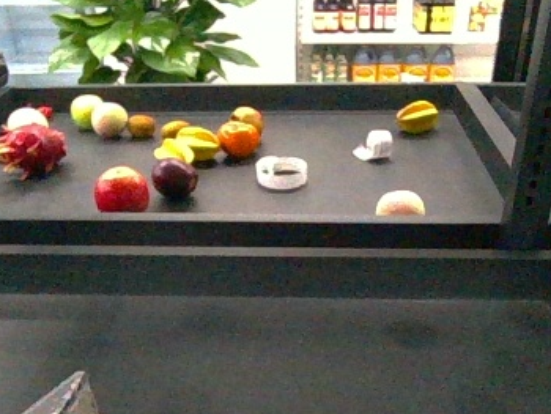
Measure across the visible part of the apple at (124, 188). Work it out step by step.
Real size ~ 8.8 cm
Opposite edges: (95, 188), (148, 188)
Apparent size = 148 - 95 = 53 px
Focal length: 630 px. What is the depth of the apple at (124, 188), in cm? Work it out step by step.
Distance = focal length * real size / apparent size = 630 * 8.8 / 53 = 104.6 cm
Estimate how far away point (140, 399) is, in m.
0.722
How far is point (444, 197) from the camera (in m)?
1.152
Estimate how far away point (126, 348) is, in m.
0.796
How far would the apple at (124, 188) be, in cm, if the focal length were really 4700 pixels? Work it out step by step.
Distance = focal length * real size / apparent size = 4700 * 8.8 / 53 = 780.4 cm
